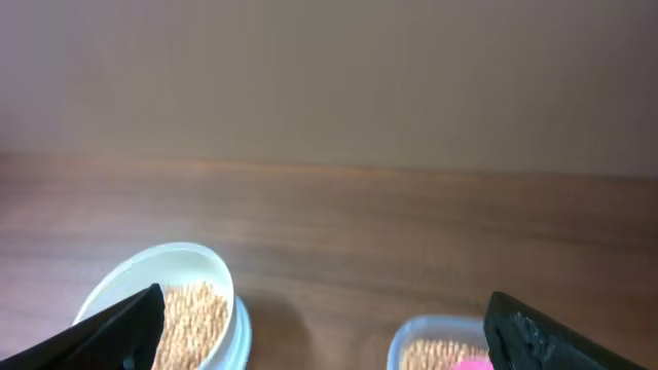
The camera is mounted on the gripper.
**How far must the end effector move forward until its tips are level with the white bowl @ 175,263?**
25.5 centimetres.

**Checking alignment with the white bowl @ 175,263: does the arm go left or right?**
Left.

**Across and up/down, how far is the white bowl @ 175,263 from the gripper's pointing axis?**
Left: 18.5 centimetres and down: 18.4 centimetres.

